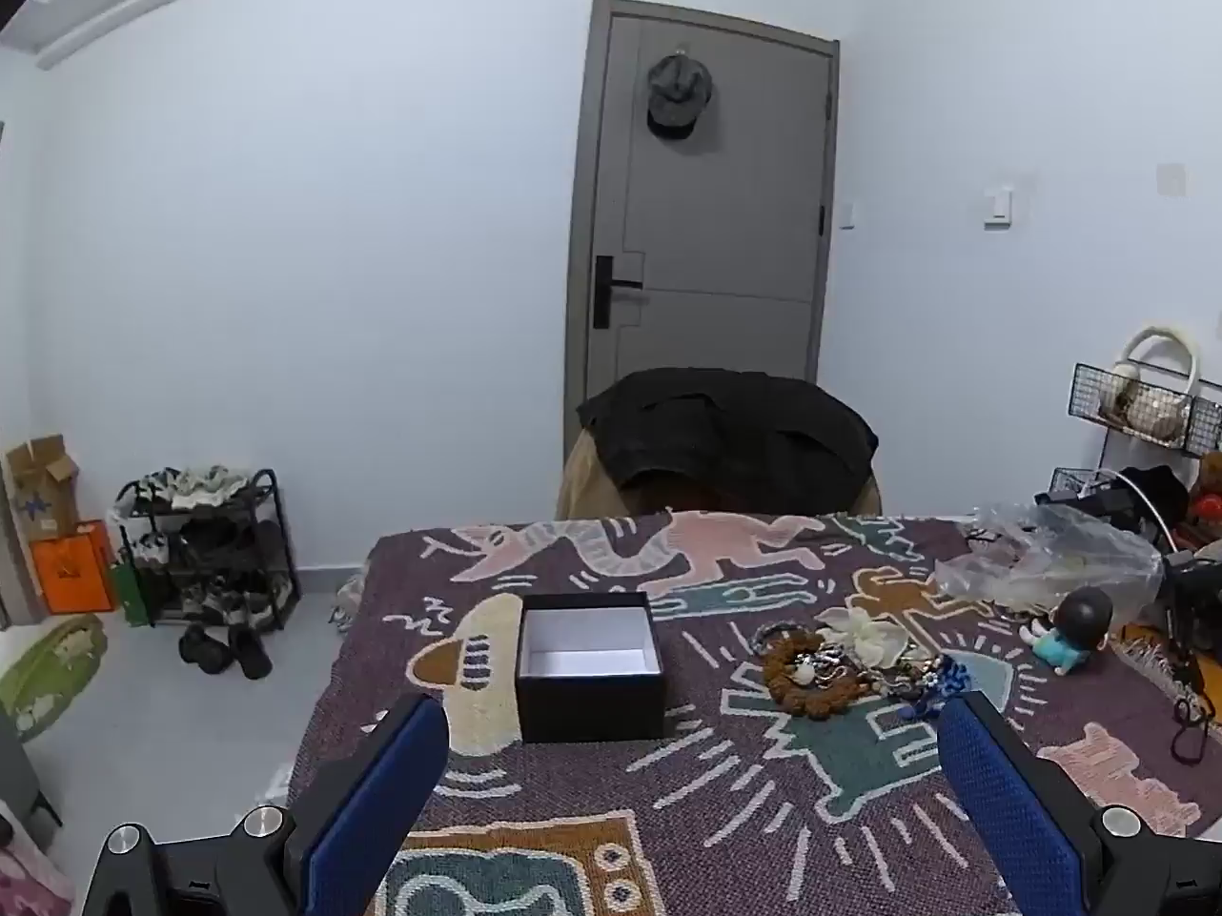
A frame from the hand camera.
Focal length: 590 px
Assuming the black garment at (771,443) stays put, should the small teal figurine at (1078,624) be carried down or up in the picture to reach it? -> Up
For the small teal figurine to end up horizontally centred in the image, which way sideways does it need to move? -> Left
Left or right: which way does the white fabric flower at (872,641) travel to reach the small teal figurine in this shot? -> Right
If the robot picked up the small teal figurine, which horizontal direction would it need to carry it to reach the black garment at (771,443)? -> Left
Compared with the black garment at (771,443), which side is the black box at (565,654) on in the image, left or right? -> Left
What is the depth of the black garment at (771,443) relative to the small teal figurine, as seen from the camera: closer or farther? -> Farther
If someone dragged the black garment at (771,443) to the black box at (565,654), would that drag bring the object closer to the camera or farther from it? -> Closer
